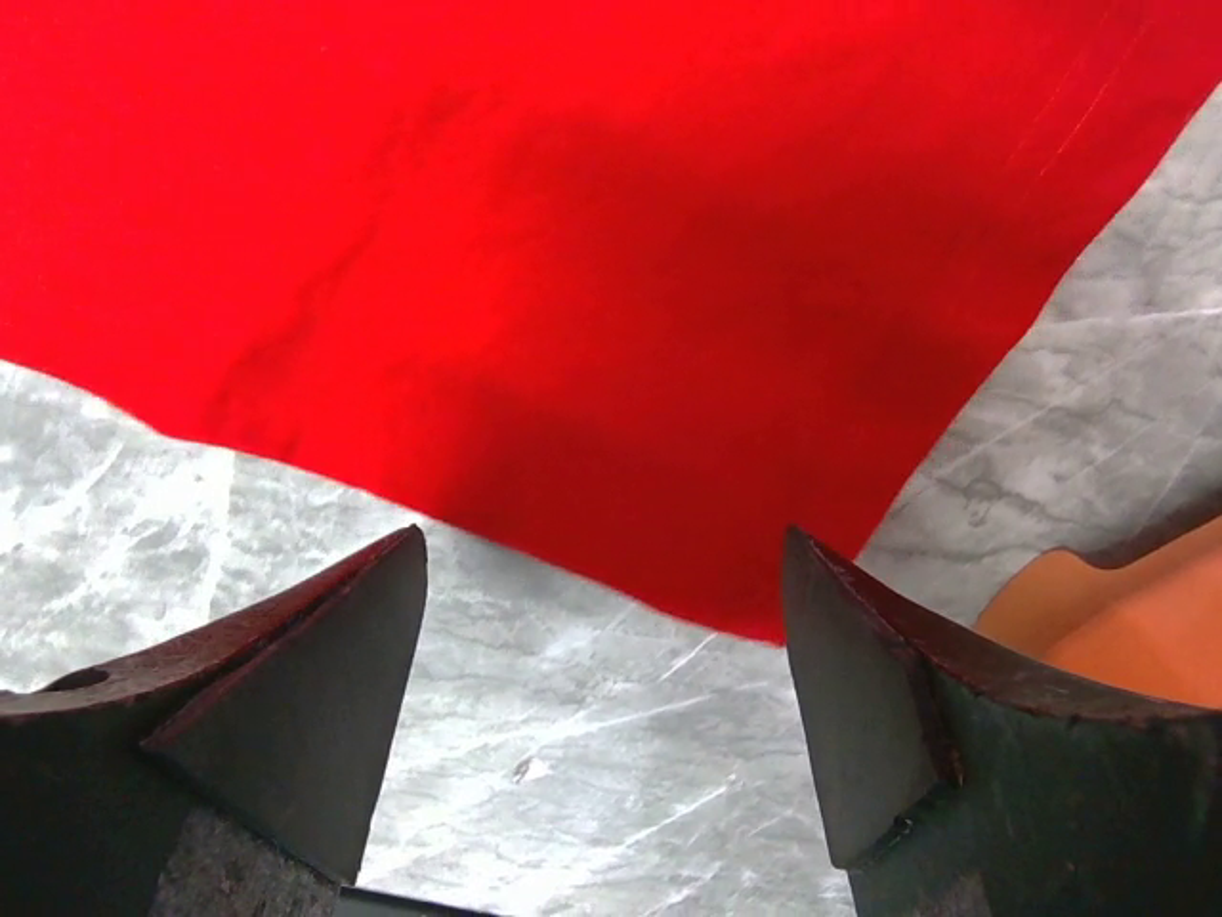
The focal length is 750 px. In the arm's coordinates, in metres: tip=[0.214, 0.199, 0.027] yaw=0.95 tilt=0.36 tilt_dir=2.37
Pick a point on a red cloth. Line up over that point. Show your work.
Red cloth: at (625, 285)
Where the gripper would land: (598, 501)
Offset right in the picture ≈ 0.007 m
Offset up in the picture ≈ 0.049 m
Picture right, in the arm's axes = (cos(yaw), sin(yaw)) = (cos(0.95), sin(0.95)) = (0.582, 0.813)
Picture up, in the arm's axes = (-sin(yaw), cos(yaw)) = (-0.813, 0.582)
Move = offset right · picture right + offset up · picture up = 0.007 · (0.582, 0.813) + 0.049 · (-0.813, 0.582) = (-0.036, 0.034) m
Goal = tip + move = (0.214, 0.199) + (-0.036, 0.034) = (0.178, 0.233) m
Length of the move = √((-0.036)² + 0.034²) = 0.050 m
Lined up to begin with (within 0.02 m)? 0.050 ≥ 0.02, so no
